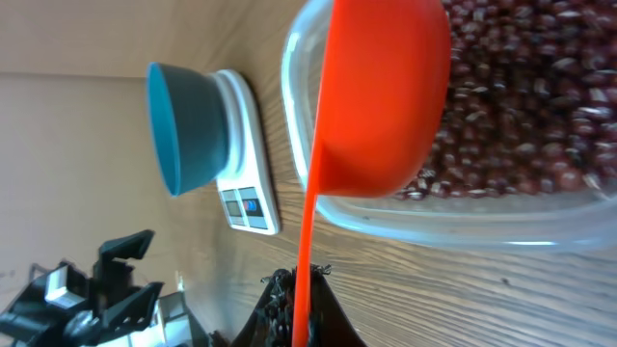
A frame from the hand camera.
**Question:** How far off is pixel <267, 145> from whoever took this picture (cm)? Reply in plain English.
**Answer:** The z-distance from the camera to pixel <267, 145> is 38.0 centimeters.

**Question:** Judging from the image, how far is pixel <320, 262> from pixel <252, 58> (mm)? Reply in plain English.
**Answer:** A string stretched from pixel <320, 262> to pixel <252, 58> would measure 253 millimeters.

